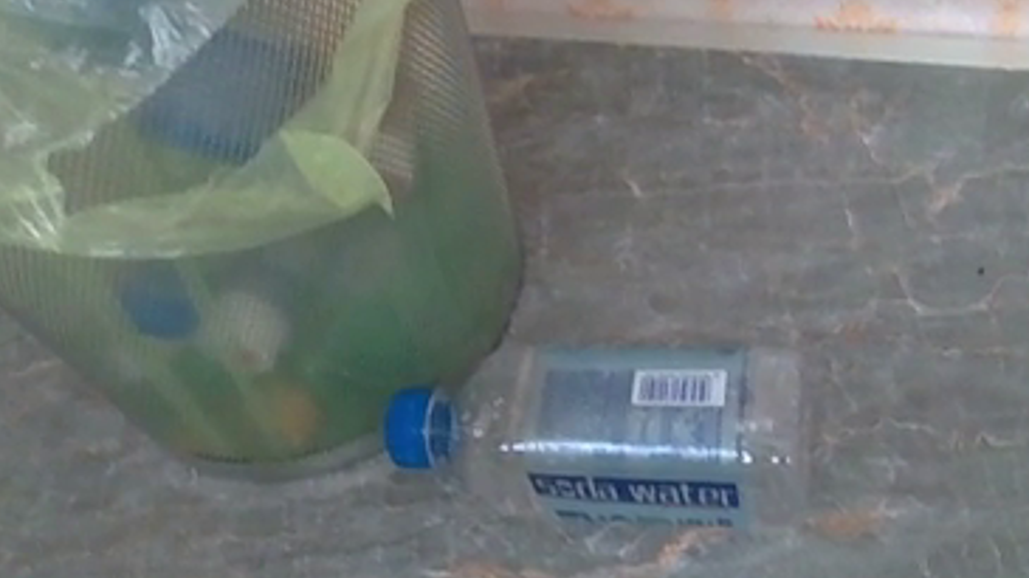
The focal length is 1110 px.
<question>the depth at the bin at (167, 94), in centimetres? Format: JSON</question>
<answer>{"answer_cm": 29.0}</answer>
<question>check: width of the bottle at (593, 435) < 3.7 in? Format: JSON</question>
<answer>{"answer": true}</answer>
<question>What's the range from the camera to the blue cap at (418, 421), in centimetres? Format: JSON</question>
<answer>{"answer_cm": 43.6}</answer>
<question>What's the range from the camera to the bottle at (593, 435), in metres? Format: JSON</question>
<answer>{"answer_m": 0.392}</answer>
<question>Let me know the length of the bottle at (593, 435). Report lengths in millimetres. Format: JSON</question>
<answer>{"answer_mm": 159}</answer>
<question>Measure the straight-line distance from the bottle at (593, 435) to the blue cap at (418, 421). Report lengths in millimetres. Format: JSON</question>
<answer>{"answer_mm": 77}</answer>
